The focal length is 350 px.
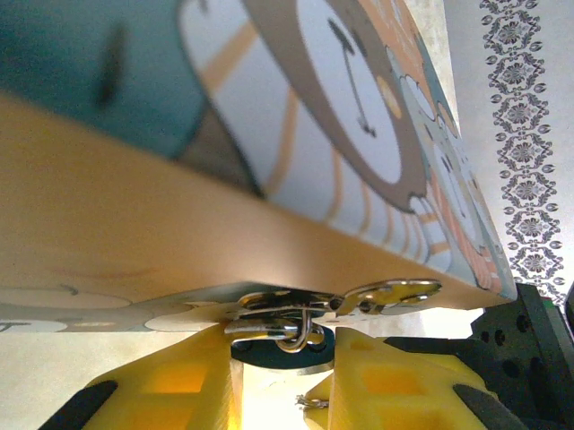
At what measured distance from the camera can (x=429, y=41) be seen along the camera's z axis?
42.8 cm

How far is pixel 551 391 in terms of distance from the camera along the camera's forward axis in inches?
4.66

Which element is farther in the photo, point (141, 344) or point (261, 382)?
point (261, 382)

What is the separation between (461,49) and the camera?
0.556m

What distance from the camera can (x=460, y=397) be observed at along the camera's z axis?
0.060 metres

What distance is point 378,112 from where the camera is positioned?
0.222ft

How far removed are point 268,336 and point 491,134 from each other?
60.8 centimetres

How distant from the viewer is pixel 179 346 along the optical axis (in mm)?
79

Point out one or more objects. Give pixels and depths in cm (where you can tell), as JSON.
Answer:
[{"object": "padlock", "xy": [291, 336], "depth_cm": 8.1}, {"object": "hasp", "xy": [386, 294]}]

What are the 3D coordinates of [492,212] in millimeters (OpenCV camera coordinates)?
(352, -9, 582)

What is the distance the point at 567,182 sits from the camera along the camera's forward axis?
0.516m

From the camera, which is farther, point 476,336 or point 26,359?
point 476,336

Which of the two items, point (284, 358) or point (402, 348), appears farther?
point (402, 348)

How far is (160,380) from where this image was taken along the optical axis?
0.070 metres

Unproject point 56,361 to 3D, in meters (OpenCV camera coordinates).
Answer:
(-0.065, 0.042, 0.101)

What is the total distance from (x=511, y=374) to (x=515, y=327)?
0.065 ft

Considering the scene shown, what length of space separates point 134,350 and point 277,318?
0.065 metres

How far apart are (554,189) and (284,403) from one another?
0.557 m
